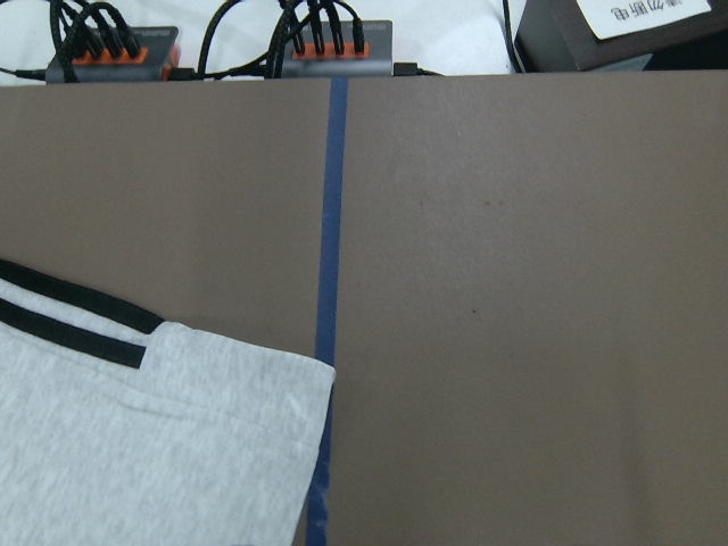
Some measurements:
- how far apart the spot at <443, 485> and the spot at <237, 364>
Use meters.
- I get 0.117 m.
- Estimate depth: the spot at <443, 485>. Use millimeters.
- It's roughly 249 mm from the lens.
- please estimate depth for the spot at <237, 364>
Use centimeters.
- About 26.8 cm from the camera.
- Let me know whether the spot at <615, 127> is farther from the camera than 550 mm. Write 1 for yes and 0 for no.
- 0
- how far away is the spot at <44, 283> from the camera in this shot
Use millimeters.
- Maybe 283 mm.
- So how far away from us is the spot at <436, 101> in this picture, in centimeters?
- Its depth is about 30.2 cm.
